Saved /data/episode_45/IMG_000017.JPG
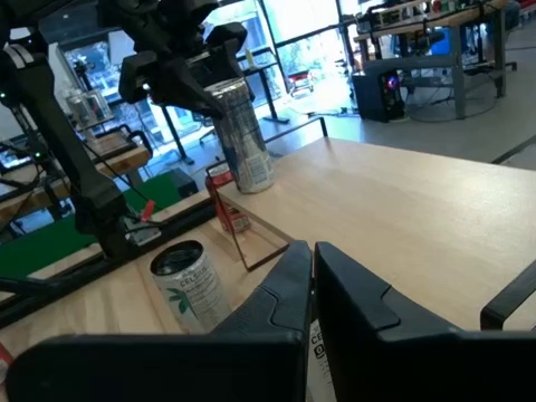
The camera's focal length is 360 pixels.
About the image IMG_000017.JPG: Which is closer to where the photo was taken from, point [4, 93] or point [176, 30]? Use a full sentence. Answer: Depth-wise, of point [4, 93] and point [176, 30], the nearer is point [176, 30].
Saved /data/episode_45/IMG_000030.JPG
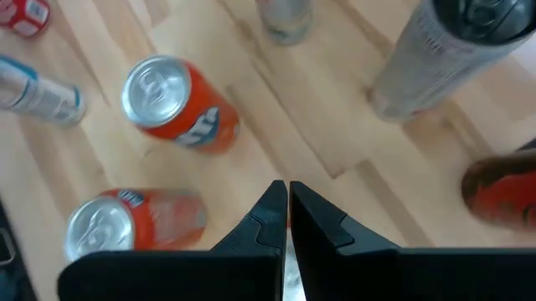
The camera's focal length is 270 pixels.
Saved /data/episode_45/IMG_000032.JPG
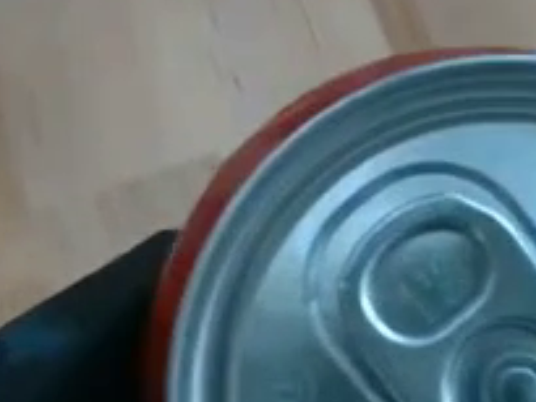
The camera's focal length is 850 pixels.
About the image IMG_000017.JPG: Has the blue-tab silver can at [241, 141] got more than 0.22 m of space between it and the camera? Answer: yep
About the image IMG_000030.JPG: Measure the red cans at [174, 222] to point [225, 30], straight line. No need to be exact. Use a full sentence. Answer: distance from the red cans at [174, 222] to point [225, 30] is roughly 0.2 m
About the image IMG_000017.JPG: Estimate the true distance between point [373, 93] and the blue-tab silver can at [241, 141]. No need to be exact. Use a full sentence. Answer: Between point [373, 93] and the blue-tab silver can at [241, 141], the distance is 3.4 m.
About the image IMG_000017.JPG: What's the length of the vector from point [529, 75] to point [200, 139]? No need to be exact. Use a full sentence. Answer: The distance of point [529, 75] from point [200, 139] is about 3.4 m.
